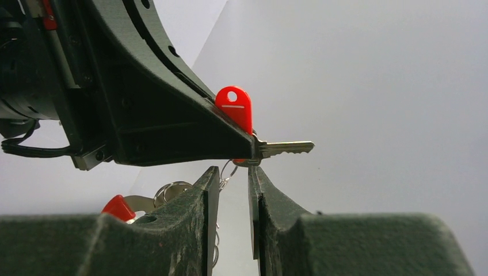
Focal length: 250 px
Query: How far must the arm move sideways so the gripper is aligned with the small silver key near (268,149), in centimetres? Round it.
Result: right 2 cm
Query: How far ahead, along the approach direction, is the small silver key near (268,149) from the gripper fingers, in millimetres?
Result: 14 mm
